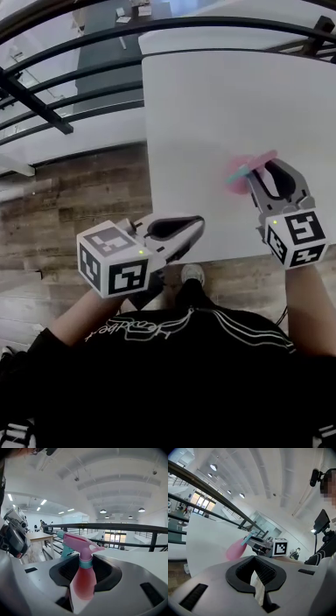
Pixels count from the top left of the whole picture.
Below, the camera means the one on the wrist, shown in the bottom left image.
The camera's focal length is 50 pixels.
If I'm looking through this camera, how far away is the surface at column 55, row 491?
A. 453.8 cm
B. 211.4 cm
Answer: B
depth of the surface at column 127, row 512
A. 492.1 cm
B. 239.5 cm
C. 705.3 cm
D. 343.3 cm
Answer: A
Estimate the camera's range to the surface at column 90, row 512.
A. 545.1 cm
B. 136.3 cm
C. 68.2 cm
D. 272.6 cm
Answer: A
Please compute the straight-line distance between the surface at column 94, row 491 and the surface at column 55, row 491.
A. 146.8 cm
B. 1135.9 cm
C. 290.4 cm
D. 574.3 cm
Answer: C
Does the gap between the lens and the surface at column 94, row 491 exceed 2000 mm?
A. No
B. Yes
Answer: B
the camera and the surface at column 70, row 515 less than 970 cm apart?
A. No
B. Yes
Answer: B
